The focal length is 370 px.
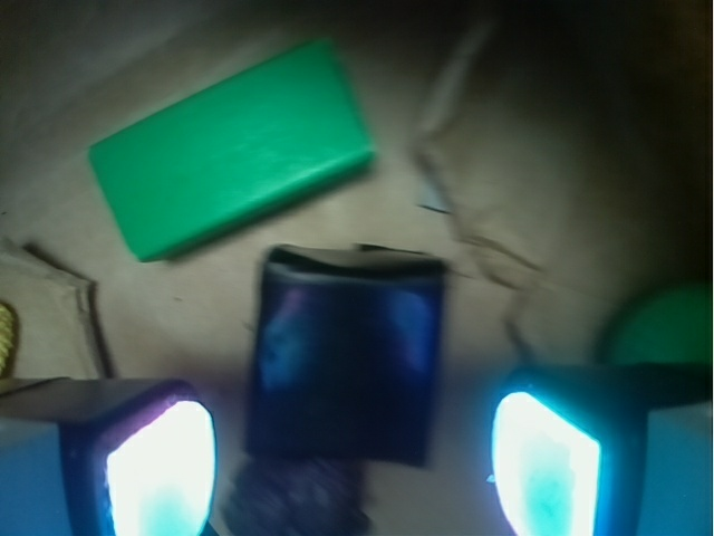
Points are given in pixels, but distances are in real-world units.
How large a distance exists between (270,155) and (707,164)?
11.6 cm

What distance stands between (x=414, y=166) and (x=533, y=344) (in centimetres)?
5.6

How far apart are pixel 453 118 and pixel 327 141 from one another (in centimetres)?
3.6

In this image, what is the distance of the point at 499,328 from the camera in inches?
3.77

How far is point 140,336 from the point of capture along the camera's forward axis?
3.76 inches

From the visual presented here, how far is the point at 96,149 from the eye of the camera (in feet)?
0.26

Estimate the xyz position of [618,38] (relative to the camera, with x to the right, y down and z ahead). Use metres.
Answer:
(0.073, -0.061, 0.086)

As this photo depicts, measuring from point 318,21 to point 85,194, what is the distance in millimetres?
75

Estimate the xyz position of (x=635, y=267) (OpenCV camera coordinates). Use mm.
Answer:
(80, -2, 93)

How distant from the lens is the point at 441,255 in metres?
0.10

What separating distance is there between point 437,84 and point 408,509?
0.369 feet

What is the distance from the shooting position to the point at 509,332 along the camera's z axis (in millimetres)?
96

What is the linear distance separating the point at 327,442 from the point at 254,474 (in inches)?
0.72

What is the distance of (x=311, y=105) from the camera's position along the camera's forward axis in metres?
0.08

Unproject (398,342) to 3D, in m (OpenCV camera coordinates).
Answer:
(0.013, 0.015, 0.079)

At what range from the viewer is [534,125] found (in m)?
0.09

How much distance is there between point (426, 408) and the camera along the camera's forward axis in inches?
3.14

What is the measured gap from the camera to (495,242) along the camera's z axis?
9.4 cm
